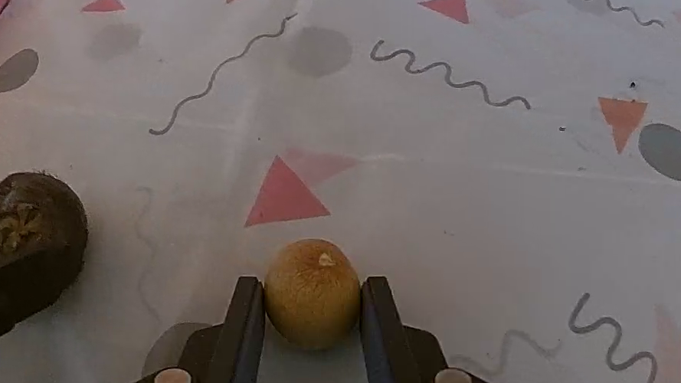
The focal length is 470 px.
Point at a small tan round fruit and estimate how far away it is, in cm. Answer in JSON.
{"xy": [312, 302], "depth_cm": 11.1}
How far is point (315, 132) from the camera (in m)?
0.17
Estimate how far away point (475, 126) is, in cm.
16.2
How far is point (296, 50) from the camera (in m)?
0.20
